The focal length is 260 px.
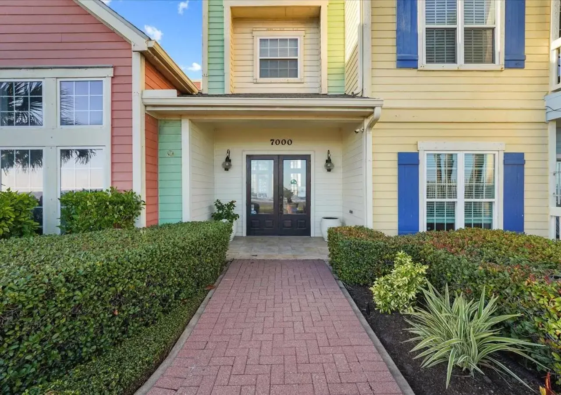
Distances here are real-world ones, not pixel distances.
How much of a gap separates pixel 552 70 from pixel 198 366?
308 inches

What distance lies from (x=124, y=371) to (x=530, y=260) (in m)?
3.83

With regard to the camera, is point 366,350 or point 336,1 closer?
point 366,350

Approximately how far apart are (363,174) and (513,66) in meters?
3.60

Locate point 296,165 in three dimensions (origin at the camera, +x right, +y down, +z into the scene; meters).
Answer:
(0.45, -0.89, 7.36)

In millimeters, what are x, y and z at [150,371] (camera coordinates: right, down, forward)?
(-1101, 1469, 2236)

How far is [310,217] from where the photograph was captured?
7.33m

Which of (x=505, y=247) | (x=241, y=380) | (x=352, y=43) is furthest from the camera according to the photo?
(x=352, y=43)

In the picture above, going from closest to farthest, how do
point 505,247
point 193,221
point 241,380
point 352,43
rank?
point 241,380
point 505,247
point 193,221
point 352,43

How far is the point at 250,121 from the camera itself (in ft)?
18.5

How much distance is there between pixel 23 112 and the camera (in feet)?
15.7

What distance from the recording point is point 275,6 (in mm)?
6930

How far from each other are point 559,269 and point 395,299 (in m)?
1.48

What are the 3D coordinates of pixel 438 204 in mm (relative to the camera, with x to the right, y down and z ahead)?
(3204, 146, 5336)

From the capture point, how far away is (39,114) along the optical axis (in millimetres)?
4793

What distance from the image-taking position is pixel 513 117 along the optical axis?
5289mm

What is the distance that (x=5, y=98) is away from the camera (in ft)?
15.7

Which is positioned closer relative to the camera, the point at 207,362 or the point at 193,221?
the point at 207,362

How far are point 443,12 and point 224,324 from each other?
6.80 m

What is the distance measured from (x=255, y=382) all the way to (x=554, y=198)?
21.8 feet

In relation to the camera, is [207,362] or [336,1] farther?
[336,1]

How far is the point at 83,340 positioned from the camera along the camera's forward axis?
215 centimetres

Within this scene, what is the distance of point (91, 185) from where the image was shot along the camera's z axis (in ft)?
15.8
